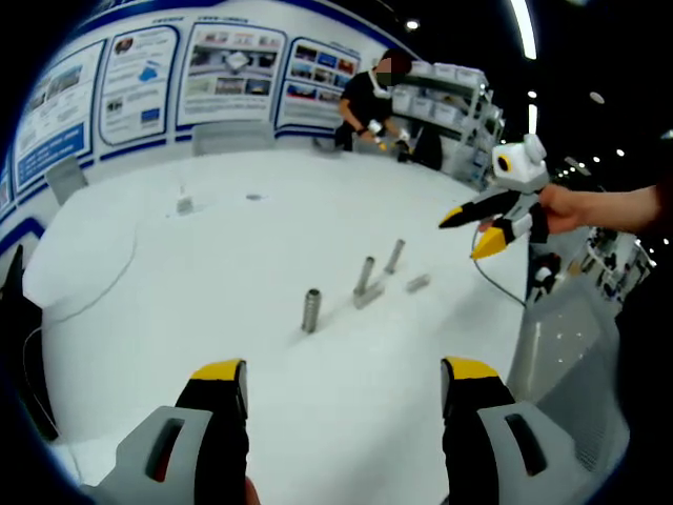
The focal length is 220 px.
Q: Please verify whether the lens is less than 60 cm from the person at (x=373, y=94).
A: no
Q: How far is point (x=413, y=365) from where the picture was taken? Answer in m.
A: 0.219
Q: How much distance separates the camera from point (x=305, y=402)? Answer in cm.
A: 16.8
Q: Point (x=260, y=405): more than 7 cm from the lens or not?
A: yes
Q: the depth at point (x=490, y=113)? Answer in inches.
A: 87.3
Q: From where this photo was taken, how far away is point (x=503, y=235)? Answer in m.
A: 0.212
